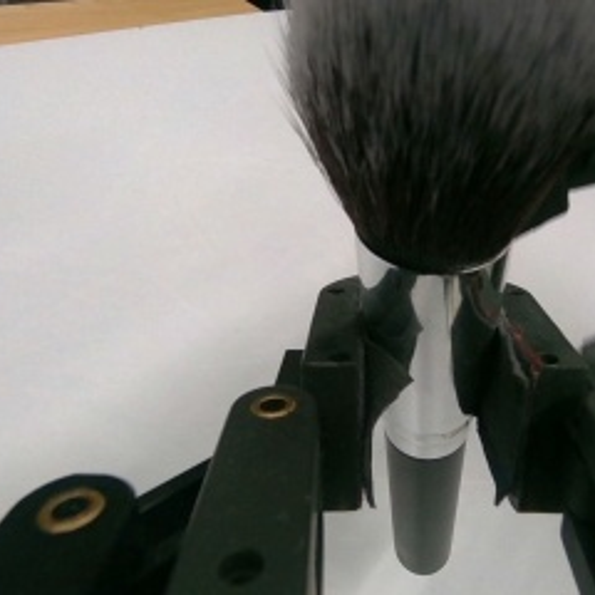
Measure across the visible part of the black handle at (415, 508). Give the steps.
True size ≈ 1.5 cm
Endpoints: (393, 507), (455, 511)
Size in the image = √((455 - 393)² + (511 - 507)²) = 62 px
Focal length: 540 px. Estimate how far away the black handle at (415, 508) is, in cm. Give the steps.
Depth = focal length × true size / size in the image = 540 × 1.5 / 62 = 13.1 cm
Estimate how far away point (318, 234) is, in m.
0.311
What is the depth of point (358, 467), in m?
0.082
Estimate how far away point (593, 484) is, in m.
0.069
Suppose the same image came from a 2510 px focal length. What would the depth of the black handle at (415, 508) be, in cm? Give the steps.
Depth = focal length × true size / size in the image = 2510 × 1.5 / 62 = 60.7 cm
